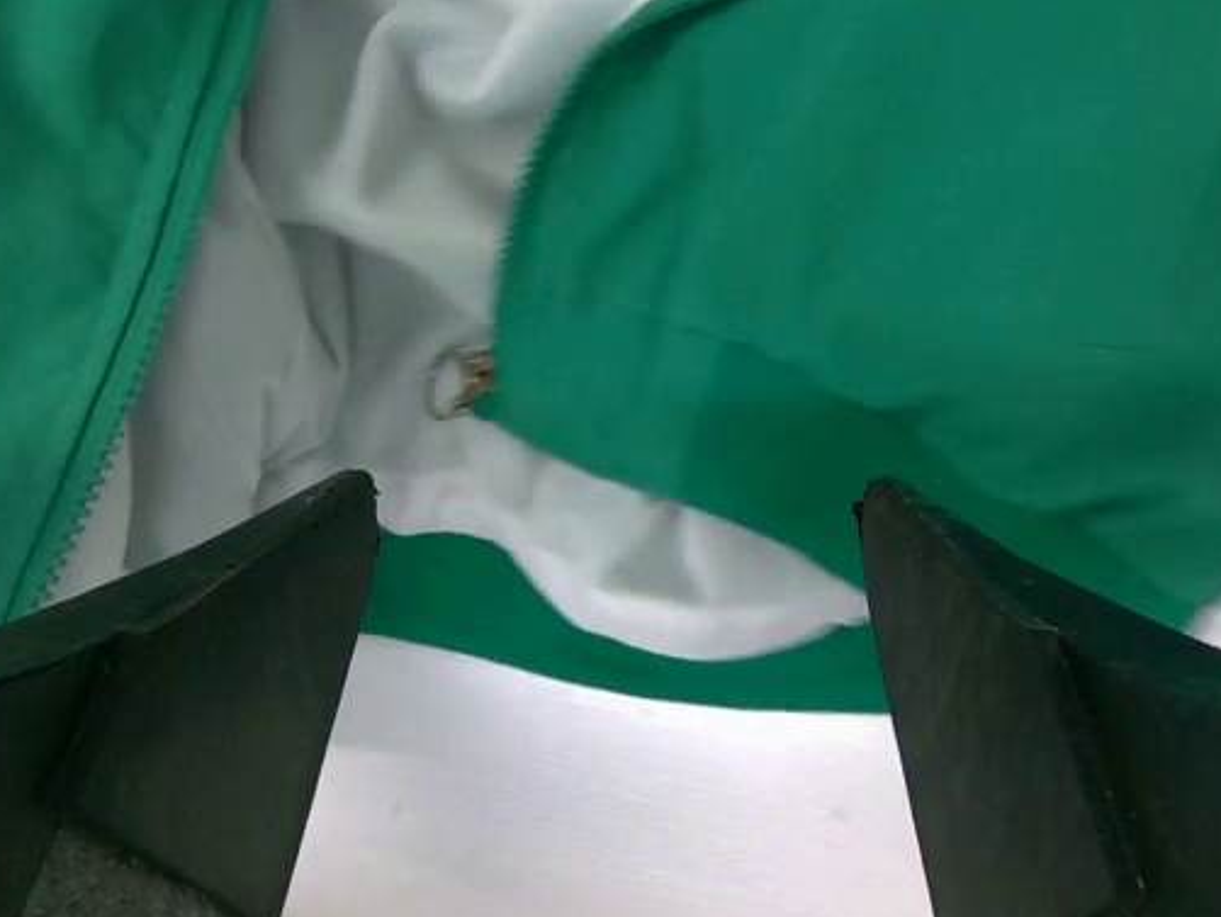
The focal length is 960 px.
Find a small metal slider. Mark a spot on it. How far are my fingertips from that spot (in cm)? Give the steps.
Where the fingertips would meet: at (614, 497), depth ≈ 14.9 cm
Small metal slider: at (460, 375), depth ≈ 27.9 cm
Ahead = object depth − fingertip depth = 27.9 − 14.9 = 13.0 cm
Right of the fingertips ≈ -5.0 cm
Down from the fingertips ≈ -1.9 cm
Total distance = √(ahead² + right² + down²) = √(13.0² + (-5.0)² + (-1.9)²) = 14.1 cm
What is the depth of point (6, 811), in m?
0.065
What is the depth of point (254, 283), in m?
0.250
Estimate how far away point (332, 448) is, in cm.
29.8
